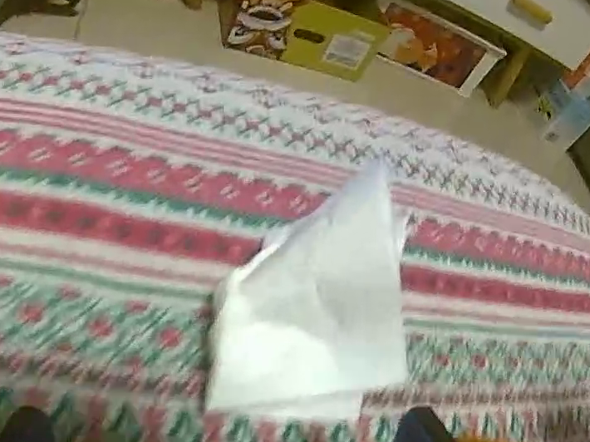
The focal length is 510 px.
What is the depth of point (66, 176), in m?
0.168
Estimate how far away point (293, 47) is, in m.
0.803
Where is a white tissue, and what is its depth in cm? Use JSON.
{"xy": [307, 327], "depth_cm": 14.5}
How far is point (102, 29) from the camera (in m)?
0.734
